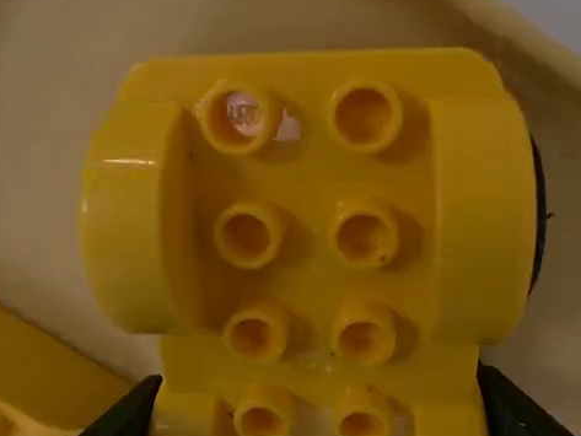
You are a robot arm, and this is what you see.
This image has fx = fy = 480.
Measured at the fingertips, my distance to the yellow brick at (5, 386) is 6 centimeters.
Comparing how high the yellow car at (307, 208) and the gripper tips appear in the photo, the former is higher.
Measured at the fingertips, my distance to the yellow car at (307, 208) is 5 centimeters.
